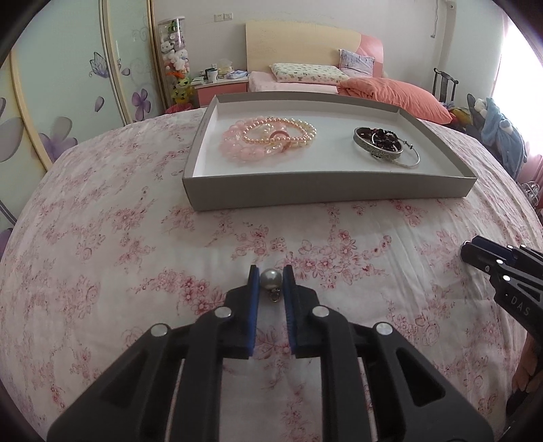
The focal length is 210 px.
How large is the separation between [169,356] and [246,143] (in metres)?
0.194

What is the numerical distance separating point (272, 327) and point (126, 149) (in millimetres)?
300

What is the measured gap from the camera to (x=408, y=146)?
231 millimetres

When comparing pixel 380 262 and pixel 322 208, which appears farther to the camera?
pixel 322 208

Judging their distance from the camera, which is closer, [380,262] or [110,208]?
[380,262]

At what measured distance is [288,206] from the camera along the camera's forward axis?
0.166 m

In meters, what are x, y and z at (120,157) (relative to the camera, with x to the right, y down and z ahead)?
(-0.208, -0.090, 0.225)

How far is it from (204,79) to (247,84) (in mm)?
396

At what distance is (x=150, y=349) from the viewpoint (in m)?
0.049

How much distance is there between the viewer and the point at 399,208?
0.167 m

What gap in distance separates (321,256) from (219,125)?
0.720ft

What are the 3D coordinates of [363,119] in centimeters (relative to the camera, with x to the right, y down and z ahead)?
(15.2, -16.8, 28.8)

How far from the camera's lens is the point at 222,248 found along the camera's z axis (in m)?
0.141

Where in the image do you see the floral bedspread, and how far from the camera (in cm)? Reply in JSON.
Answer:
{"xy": [119, 238], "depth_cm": 14.3}

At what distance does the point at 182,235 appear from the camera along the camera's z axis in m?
0.147

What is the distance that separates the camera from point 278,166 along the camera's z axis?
0.198 meters

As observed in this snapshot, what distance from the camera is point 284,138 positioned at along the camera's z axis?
0.666 ft

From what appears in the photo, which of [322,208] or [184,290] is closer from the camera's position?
[184,290]
